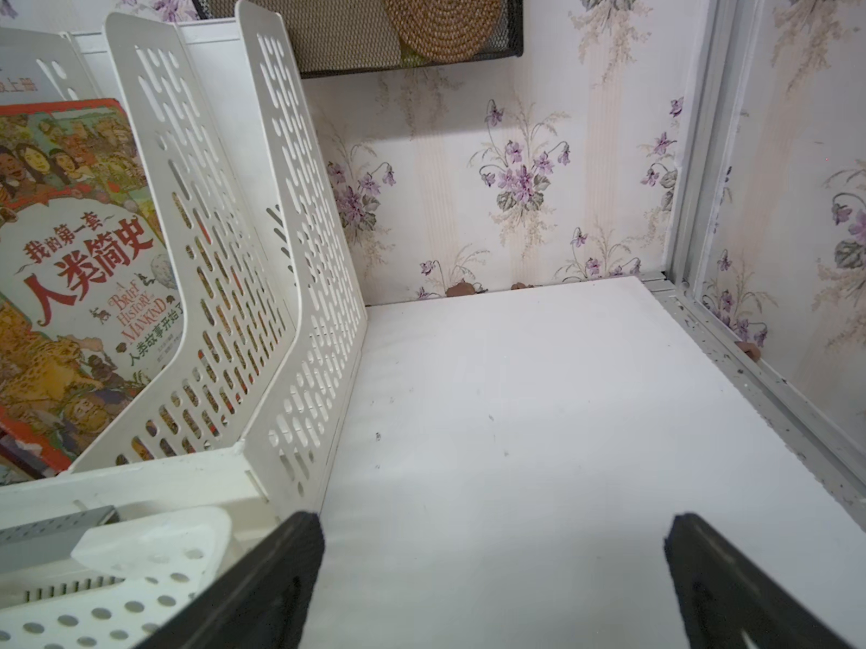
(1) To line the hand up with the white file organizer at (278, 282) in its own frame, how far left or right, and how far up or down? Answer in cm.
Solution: Left: 22.8 centimetres, down: 5.0 centimetres
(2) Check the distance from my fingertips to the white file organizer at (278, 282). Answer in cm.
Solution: 38.4 centimetres
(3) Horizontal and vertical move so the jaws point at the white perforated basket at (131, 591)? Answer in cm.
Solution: Left: 16.2 centimetres, down: 8.6 centimetres
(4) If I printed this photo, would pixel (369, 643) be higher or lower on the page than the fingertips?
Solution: Lower
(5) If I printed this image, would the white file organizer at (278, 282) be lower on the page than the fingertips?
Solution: No
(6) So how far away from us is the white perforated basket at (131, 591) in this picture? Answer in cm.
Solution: 16.4 centimetres
